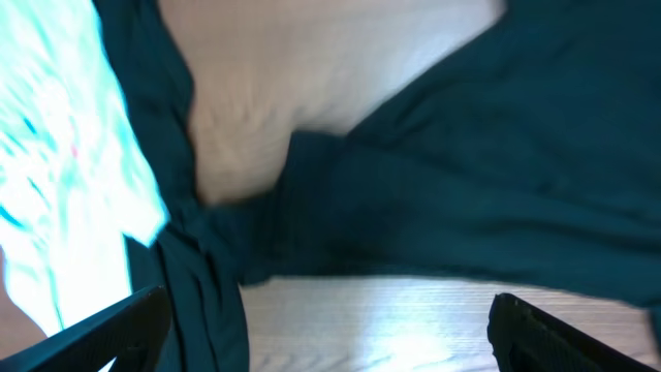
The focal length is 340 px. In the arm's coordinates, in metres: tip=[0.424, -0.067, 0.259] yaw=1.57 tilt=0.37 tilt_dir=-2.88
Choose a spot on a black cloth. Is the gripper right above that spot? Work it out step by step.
Black cloth: at (490, 182)
Going straight down, the gripper lands at: (354, 194)
Offset right in the picture ≈ 0.137 m
Offset up in the picture ≈ 0.015 m
Picture right, in the arm's axes = (cos(yaw), sin(yaw)) = (cos(1.57), sin(1.57)) = (0.001, 1.000)
Picture up, in the arm's axes = (-sin(yaw), cos(yaw)) = (-1.000, 0.001)
Move = offset right × picture right + offset up × picture up = 0.137 × (0.001, 1.000) + 0.015 × (-1.000, 0.001) = (-0.015, 0.137) m
Target = tip + move = (0.424, -0.067) + (-0.015, 0.137) = (0.409, 0.070) m
Length of the move = √((-0.015)² + 0.137²) = 0.138 m
Lined up (within 0.02 m)? 0.138 ≥ 0.02, so no
